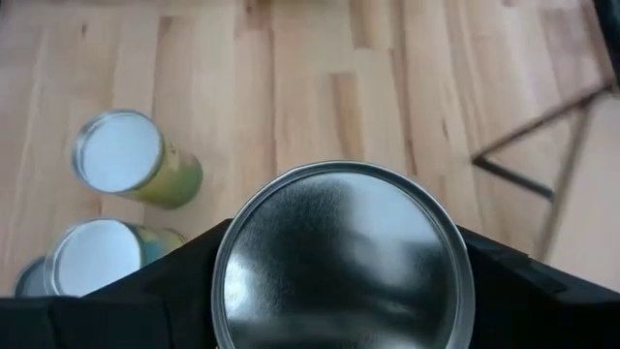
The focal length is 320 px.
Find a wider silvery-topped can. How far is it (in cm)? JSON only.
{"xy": [343, 274], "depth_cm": 7.9}
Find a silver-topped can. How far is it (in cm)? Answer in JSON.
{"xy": [128, 163], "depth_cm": 23.4}
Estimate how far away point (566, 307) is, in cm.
5.6
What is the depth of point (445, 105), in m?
0.35
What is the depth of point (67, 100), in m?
0.35
